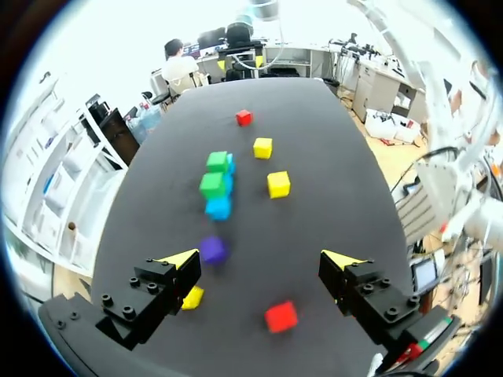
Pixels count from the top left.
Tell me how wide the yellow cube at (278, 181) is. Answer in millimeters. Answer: About 36 mm.
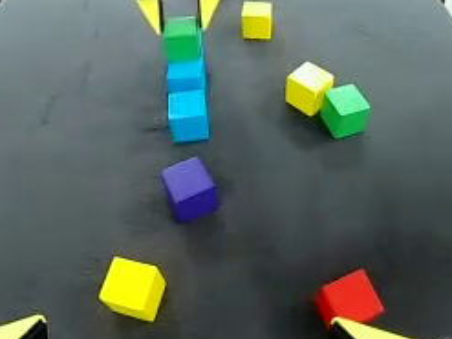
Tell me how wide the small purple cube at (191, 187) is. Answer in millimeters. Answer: About 33 mm.
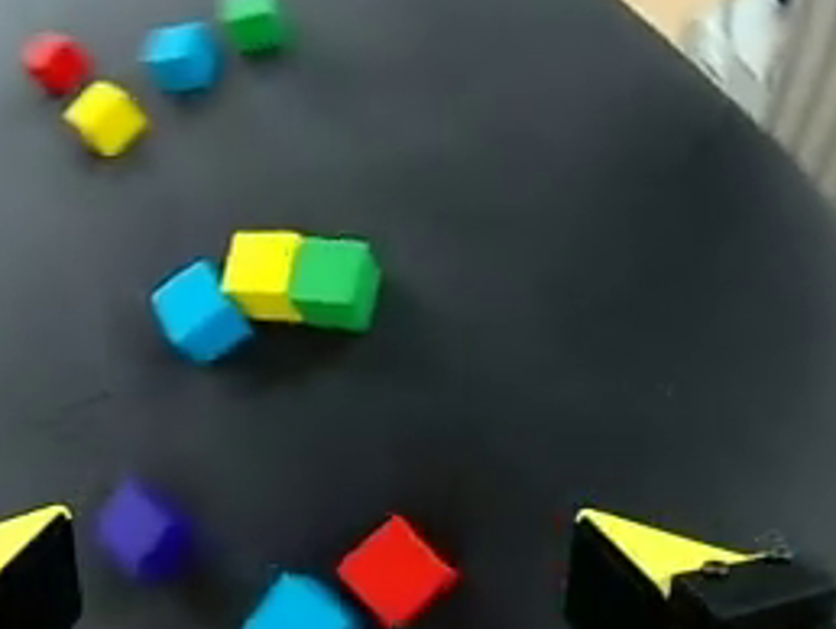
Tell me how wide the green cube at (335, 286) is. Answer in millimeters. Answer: About 36 mm.
